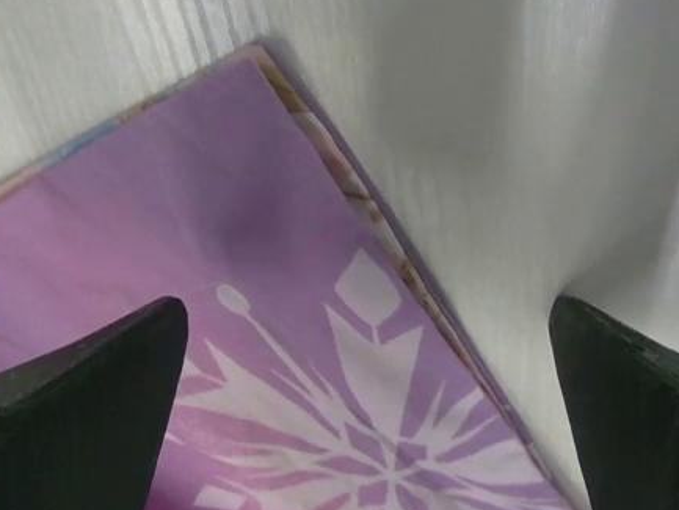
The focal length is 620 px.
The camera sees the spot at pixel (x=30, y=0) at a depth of 12.8 centimeters.
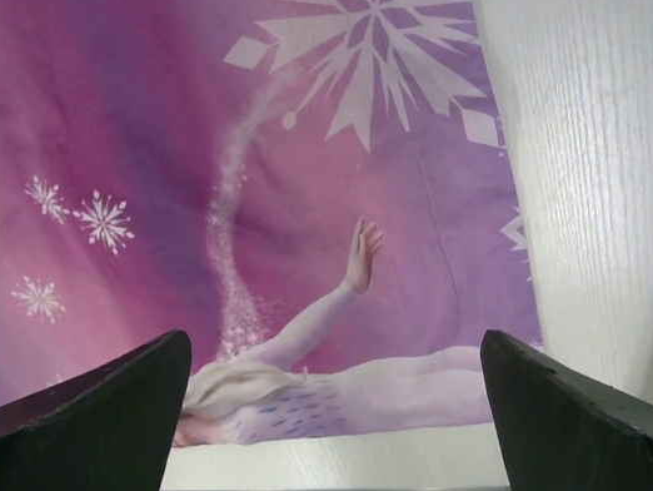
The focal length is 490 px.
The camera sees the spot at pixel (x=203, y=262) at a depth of 35.1 centimeters.
